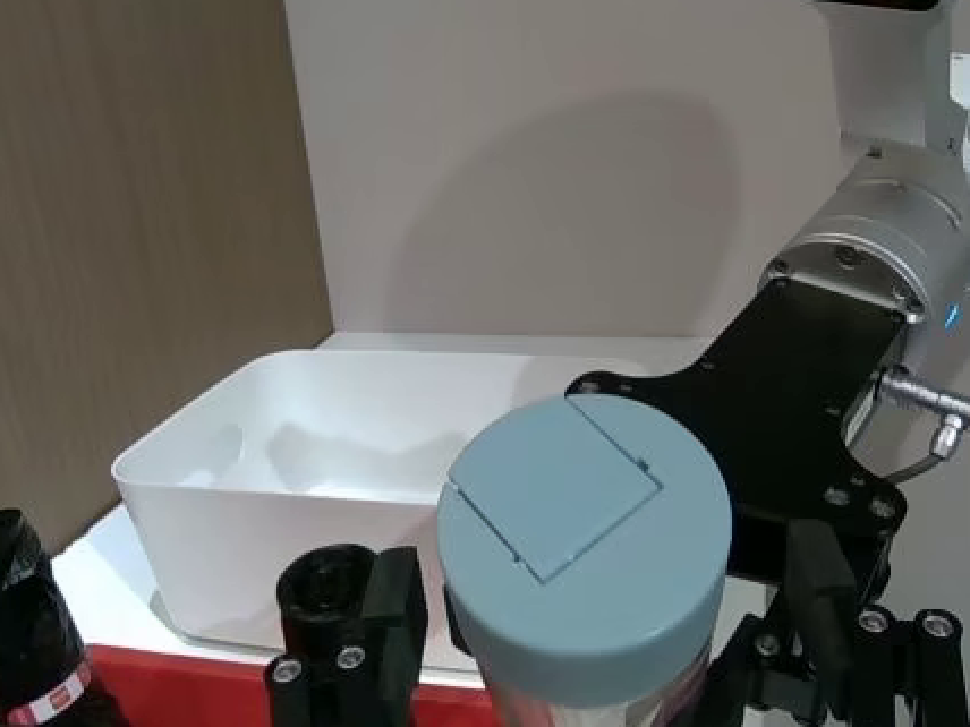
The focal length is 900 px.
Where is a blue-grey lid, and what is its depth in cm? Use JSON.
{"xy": [588, 508], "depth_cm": 14.7}
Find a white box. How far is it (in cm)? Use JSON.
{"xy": [325, 447], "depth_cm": 67.7}
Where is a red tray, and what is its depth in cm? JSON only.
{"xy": [198, 712], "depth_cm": 40.9}
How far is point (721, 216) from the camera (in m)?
0.91
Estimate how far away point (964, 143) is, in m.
0.30
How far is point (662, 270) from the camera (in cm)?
93.7
